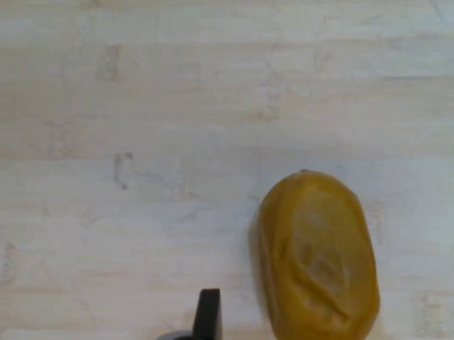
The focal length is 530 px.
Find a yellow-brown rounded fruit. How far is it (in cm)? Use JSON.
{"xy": [317, 260], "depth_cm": 24.4}
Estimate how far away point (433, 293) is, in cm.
29.6
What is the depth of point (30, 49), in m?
0.349
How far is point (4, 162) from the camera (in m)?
0.333
